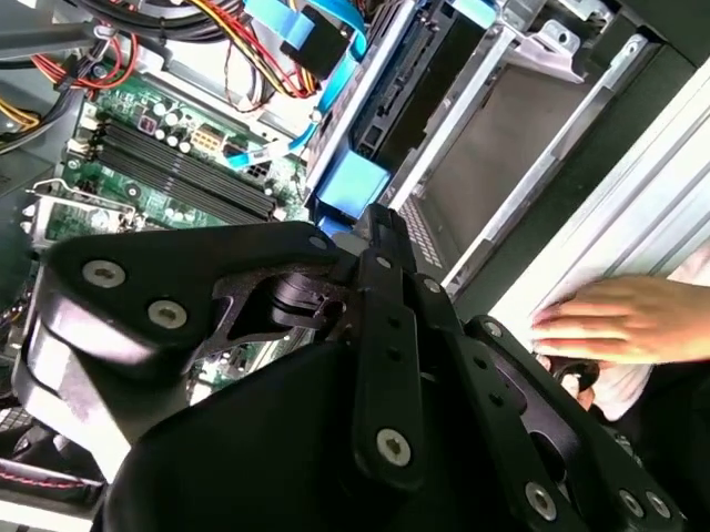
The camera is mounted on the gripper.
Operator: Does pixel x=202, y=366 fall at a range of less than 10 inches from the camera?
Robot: No.
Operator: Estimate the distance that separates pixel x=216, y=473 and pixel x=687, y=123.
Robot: 17.1 inches.
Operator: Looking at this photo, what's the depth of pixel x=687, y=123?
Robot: 13.8 inches.
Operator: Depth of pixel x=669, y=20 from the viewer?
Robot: 6.1 inches.
